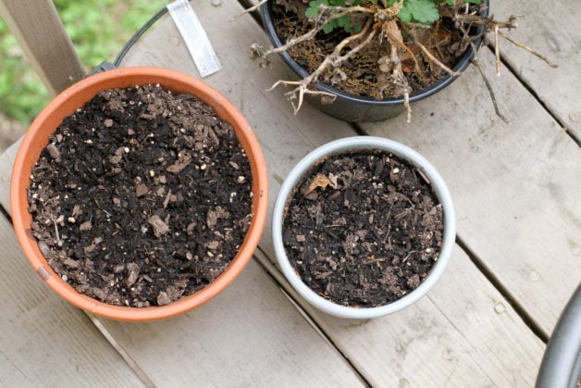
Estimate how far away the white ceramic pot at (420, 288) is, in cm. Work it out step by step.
Opposite edges: (271, 227), (455, 227)
True size: about 15.6 cm
Apparent size = 455 - 271 = 184 px
Focal length: about 1180 px
Depth = focal length * true size / apparent size = 1180 * 15.6 / 184 = 100.0 cm
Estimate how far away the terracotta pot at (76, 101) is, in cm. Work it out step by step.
Opposite edges: (9, 193), (268, 193)
True size: about 21.4 cm
Apparent size = 268 - 9 = 259 px
Depth = focal length * true size / apparent size = 1180 * 21.4 / 259 = 97.5 cm
